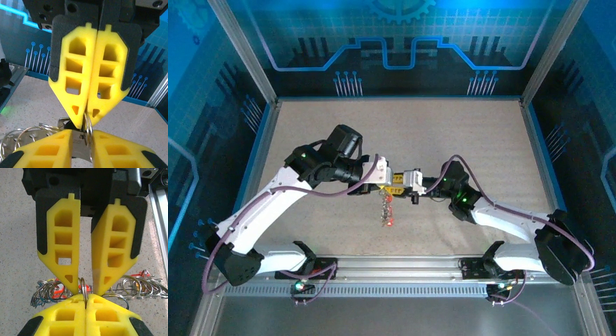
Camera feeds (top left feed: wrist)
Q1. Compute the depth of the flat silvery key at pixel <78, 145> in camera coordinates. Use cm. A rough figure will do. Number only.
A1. 10

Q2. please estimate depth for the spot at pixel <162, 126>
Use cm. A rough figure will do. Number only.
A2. 63

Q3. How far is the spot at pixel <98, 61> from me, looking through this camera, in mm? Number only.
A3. 82

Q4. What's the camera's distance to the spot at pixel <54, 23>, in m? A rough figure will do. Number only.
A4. 0.08

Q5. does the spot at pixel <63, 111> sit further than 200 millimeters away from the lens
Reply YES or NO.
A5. YES

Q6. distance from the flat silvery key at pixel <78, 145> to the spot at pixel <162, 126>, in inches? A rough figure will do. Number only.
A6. 26

